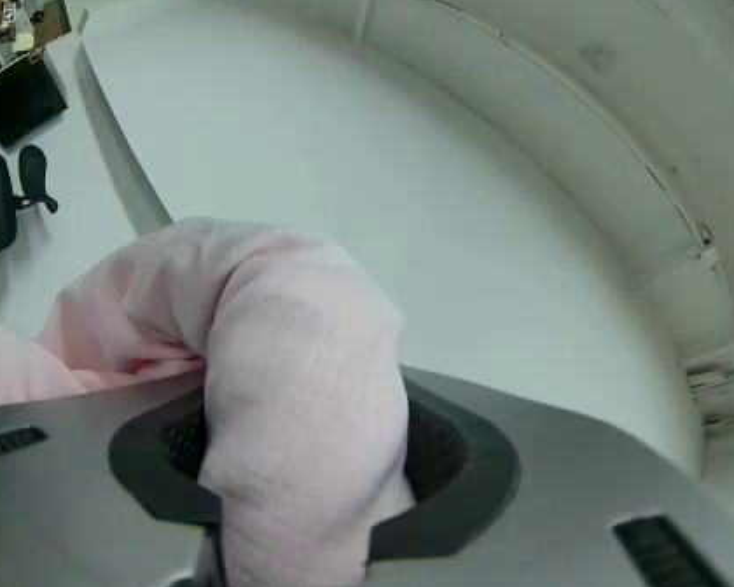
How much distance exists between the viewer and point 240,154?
754 millimetres

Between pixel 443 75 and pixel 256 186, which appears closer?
pixel 256 186

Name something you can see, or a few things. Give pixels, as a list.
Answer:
- garment (289,393)

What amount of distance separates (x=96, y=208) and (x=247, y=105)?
76.0cm

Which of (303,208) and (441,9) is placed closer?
(303,208)

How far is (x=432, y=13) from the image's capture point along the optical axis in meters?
0.920

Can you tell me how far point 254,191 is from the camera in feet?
2.416

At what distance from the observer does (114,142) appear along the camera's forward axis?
74.1 centimetres

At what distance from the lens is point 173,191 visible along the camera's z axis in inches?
25.78

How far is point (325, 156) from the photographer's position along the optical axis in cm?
84.4

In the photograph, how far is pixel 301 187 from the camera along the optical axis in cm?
78.4

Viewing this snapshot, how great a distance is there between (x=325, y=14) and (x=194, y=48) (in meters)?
0.958

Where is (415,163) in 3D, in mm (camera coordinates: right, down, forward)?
(198, -490, 940)

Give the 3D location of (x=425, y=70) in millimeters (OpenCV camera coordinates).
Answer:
(394, -1247, 1198)

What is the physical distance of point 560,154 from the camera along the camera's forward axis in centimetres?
112.3

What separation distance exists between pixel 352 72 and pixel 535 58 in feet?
2.969

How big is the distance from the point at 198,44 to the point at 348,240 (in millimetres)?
1411
